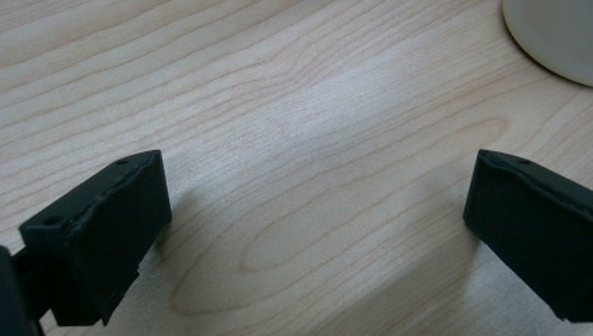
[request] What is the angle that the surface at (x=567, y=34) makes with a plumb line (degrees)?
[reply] about 6°
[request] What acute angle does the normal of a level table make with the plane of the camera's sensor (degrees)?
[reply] about 68°
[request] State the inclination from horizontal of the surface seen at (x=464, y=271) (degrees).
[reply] about 0°
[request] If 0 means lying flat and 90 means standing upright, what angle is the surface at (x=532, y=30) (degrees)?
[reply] about 72°
